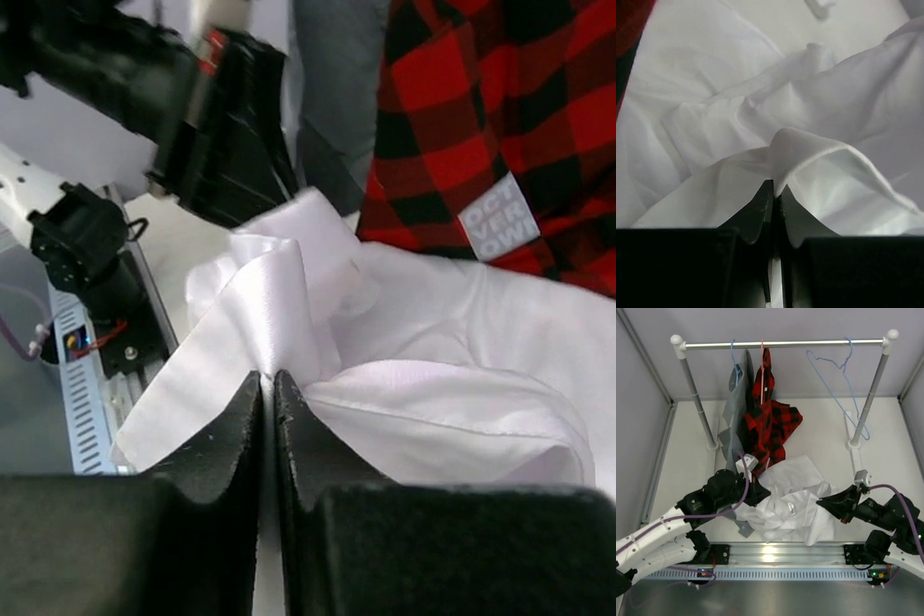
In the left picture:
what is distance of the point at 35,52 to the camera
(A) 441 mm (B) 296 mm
B

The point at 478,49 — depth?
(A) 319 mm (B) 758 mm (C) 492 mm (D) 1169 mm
A

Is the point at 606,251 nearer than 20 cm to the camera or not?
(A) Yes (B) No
B

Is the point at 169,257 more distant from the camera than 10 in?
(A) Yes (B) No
A

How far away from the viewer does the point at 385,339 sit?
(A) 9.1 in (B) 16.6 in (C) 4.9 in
B

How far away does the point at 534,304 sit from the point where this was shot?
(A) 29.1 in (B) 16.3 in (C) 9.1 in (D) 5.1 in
B

